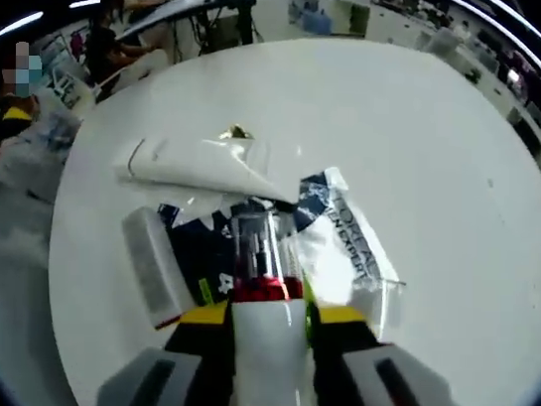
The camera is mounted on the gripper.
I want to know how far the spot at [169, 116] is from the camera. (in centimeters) Depth: 23.4 centimeters.
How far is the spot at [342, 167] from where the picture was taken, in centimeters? Roughly 18.2 centimeters from the viewpoint.
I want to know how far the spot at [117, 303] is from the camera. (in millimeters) The depth is 125 millimeters.
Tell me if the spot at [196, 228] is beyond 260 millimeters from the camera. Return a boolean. false
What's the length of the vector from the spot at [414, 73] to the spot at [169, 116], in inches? That's roughly 19.5 inches.
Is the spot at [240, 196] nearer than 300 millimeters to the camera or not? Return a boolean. true
